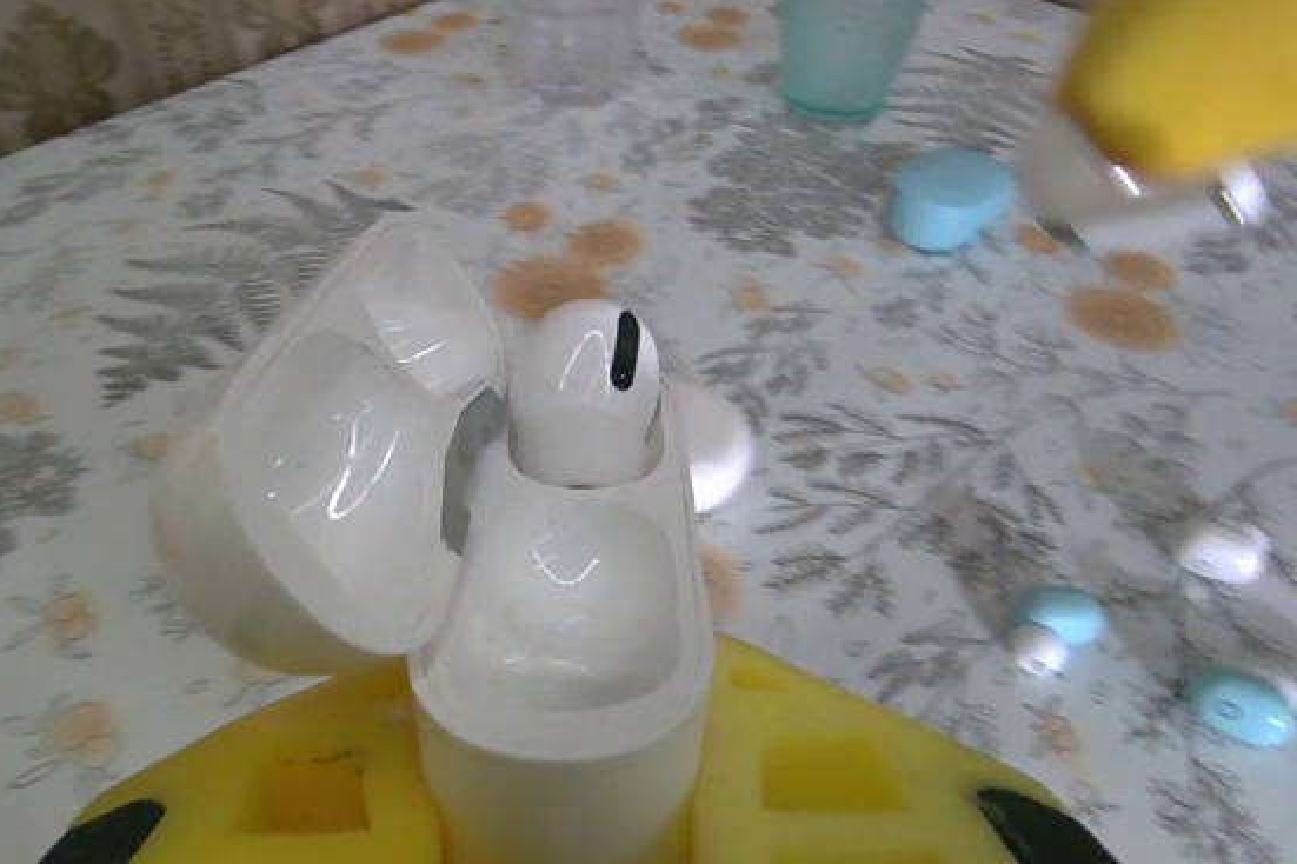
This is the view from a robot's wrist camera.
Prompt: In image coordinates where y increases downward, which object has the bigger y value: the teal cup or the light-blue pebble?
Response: the light-blue pebble

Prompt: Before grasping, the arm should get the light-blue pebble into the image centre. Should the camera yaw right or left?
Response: right

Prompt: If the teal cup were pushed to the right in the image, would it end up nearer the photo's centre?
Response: no

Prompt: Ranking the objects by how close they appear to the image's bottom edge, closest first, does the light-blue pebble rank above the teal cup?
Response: yes

